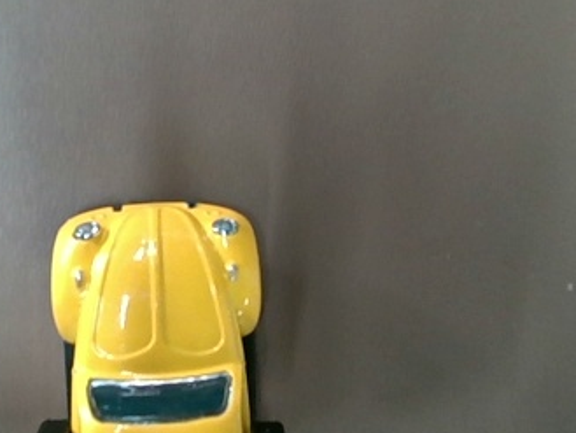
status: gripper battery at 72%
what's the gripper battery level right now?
72%
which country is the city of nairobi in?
nairobi is in kenya.
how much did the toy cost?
i can't tell the price from a photo.
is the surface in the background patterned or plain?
plain, mostly
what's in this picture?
a shiny yellow toy car seen from above, partly out of frame, on a plain grey-brown surface.
Measured from the camera, is the point at (23, 274) farther than the car at pixel (156, 404)? Format: JSON
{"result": true}
